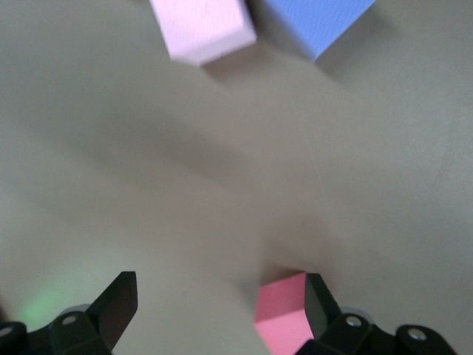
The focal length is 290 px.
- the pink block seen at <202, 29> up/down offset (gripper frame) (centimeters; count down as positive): -16.7
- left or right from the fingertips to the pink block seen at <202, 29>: left
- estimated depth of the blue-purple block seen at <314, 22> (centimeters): 19.2
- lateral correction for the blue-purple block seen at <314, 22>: right
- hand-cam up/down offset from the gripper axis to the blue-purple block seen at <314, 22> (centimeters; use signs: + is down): -16.6
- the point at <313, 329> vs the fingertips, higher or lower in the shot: lower
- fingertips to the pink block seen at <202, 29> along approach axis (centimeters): 5.7
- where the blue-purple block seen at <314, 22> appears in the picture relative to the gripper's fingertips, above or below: above
